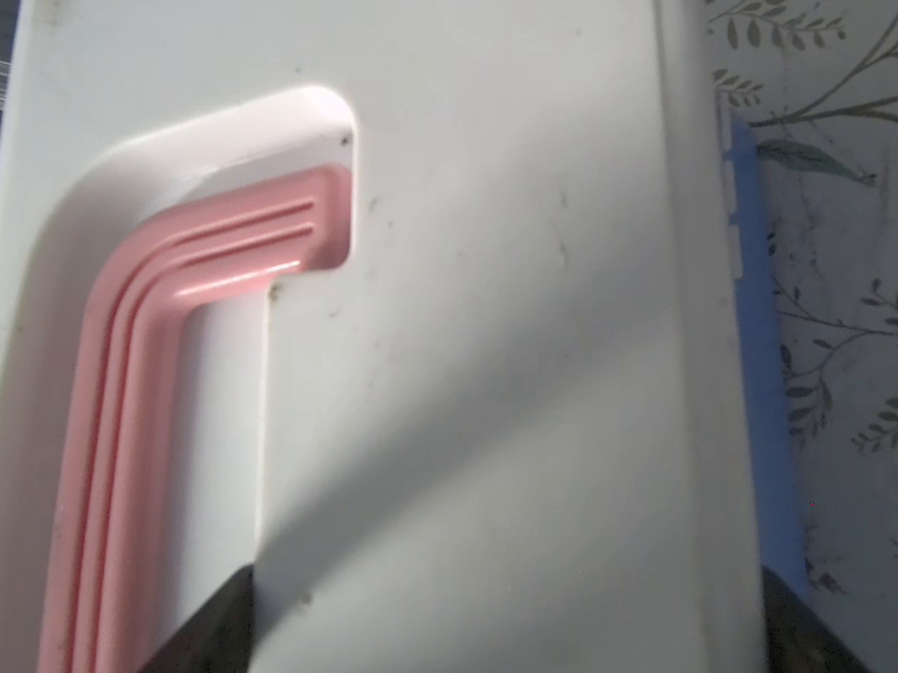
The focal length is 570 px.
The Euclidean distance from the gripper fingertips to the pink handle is 75 millimetres.
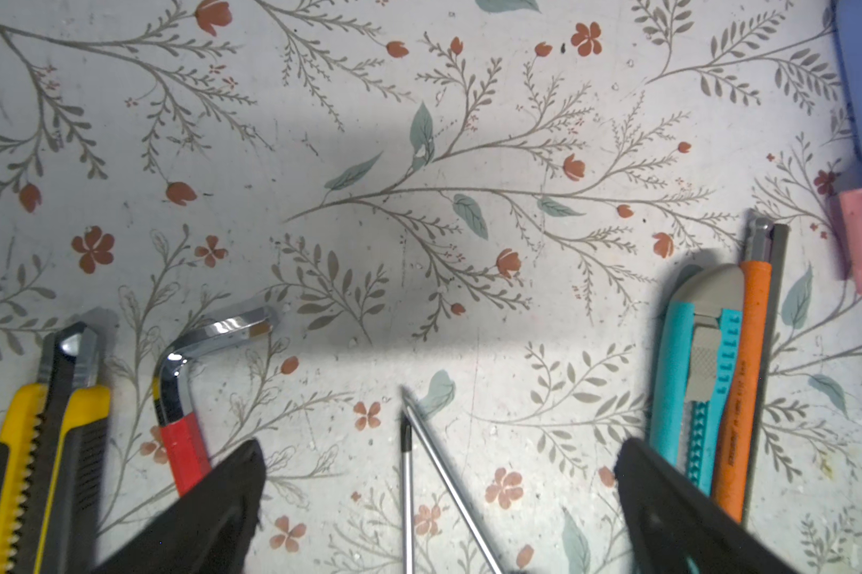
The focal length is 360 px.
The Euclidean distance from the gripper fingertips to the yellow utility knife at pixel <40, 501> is 154 millimetres.
